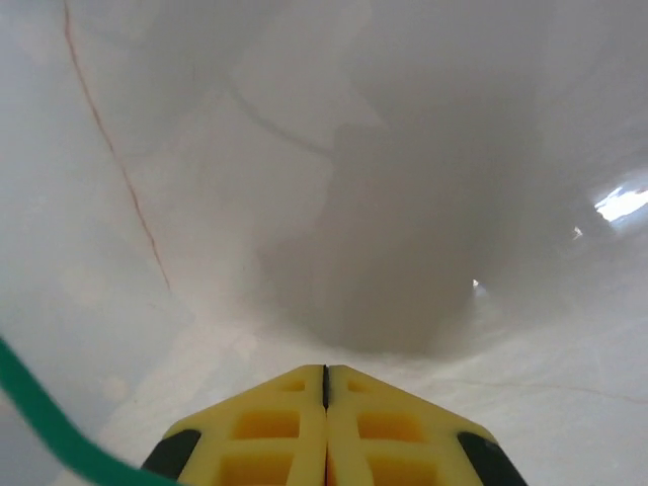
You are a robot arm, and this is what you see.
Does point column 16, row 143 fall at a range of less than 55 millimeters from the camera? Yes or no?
No.
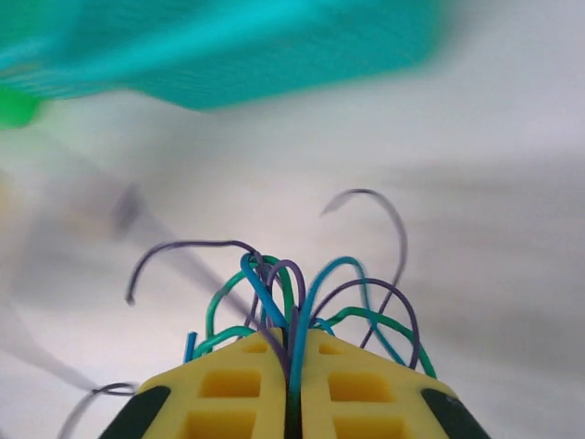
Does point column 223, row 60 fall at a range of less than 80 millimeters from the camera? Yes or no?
No.
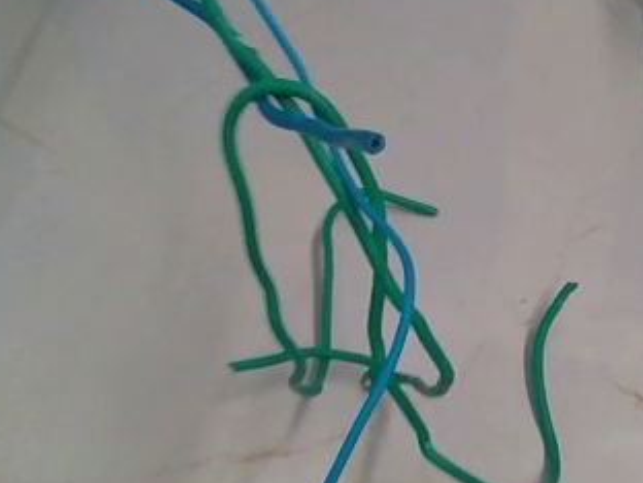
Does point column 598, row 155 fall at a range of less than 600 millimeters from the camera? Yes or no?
Yes.
